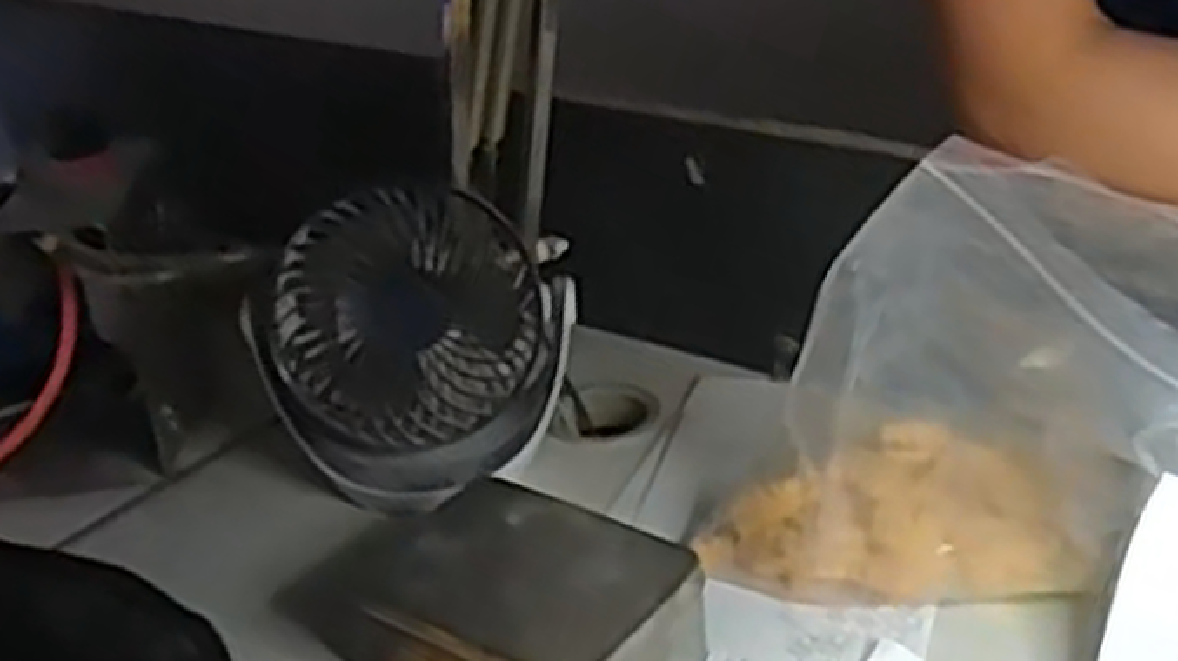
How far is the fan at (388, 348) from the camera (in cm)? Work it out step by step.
Edge pixels: (241, 323), (574, 323)
Physical size ≈ 16.6 cm
Size in the image = 574 − 241 = 333 px
Focal length ≈ 1380 px
Distance = focal length × physical size / size in the image = 1380 × 16.6 / 333 = 68.8 cm
